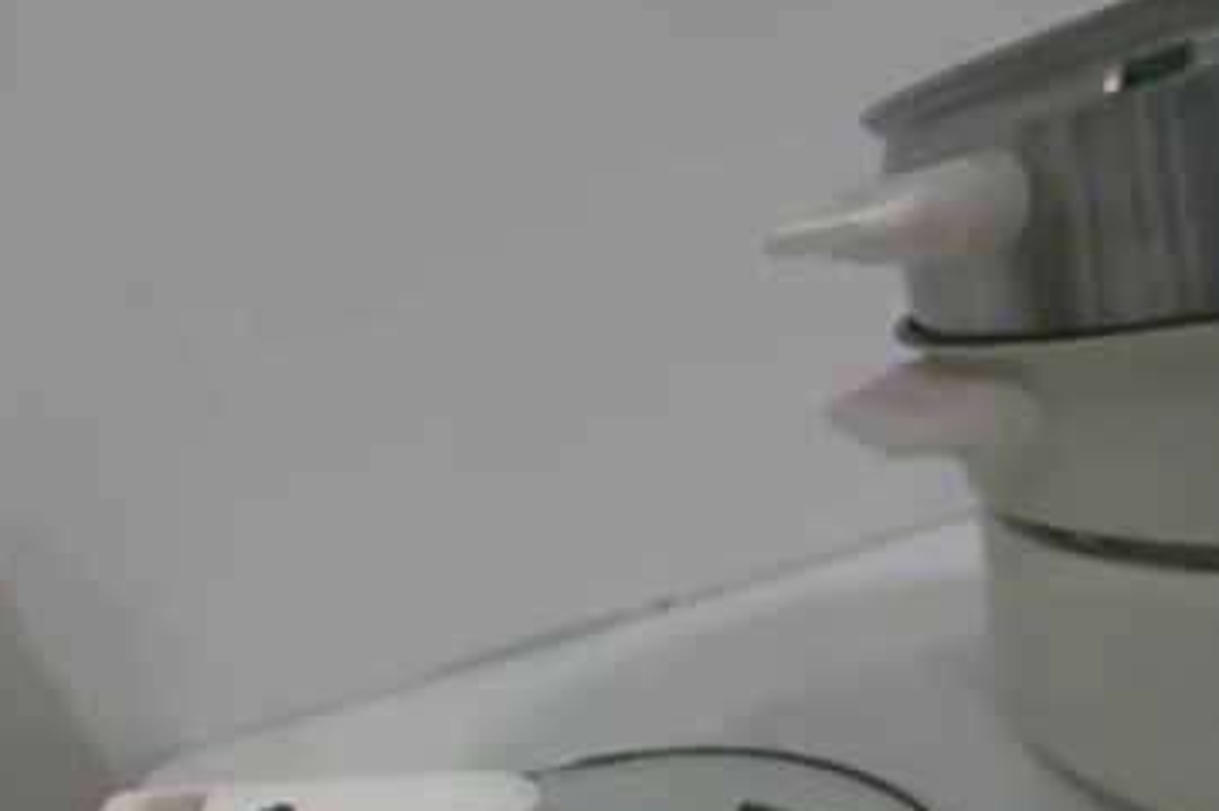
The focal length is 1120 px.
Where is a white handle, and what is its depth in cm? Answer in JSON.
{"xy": [945, 212], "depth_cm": 28.4}
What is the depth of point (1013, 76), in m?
0.27
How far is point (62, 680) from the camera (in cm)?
70.1
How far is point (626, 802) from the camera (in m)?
0.45
